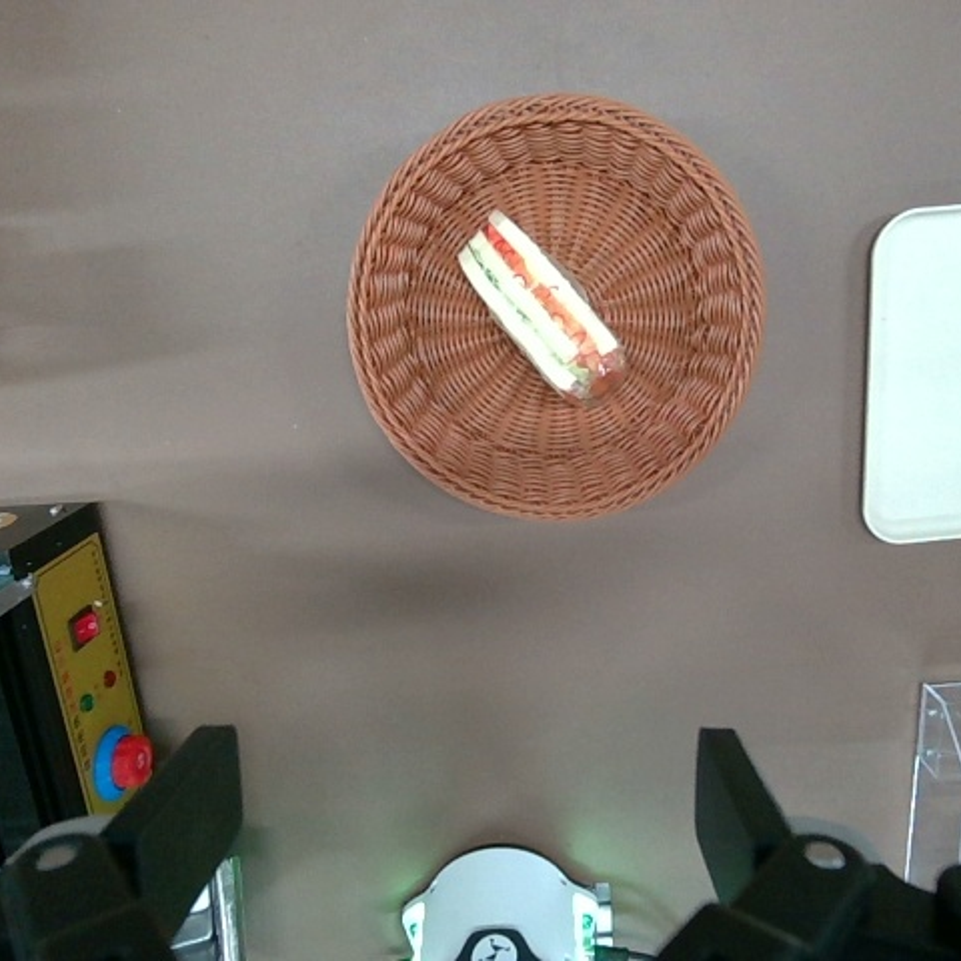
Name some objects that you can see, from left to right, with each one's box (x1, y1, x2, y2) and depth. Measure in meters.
1. brown wicker basket: [348, 94, 763, 519]; 0.571 m
2. plastic wrapped food: [458, 210, 627, 402]; 0.511 m

